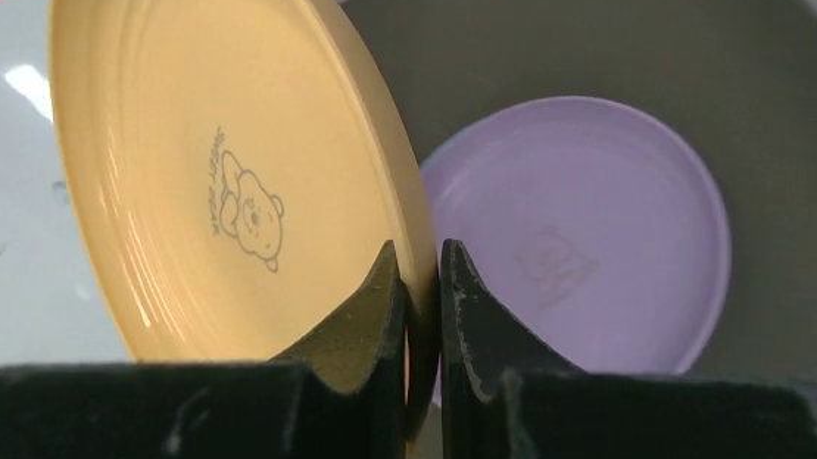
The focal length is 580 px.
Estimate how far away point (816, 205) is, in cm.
30.5
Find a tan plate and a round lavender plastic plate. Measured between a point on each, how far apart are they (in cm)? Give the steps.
Tan plate: at (242, 168), depth ≈ 19.2 cm
Round lavender plastic plate: at (588, 216), depth ≈ 33.4 cm
Gap across the image ≈ 15.3 cm
Depth gap = 33.4 − 19.2 = 14.2 cm
Distance = √(gap across the image² + depth gap²) = √(15.3² + 14.2²) = 20.9 cm
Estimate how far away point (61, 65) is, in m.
0.215
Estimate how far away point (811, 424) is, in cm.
3.2
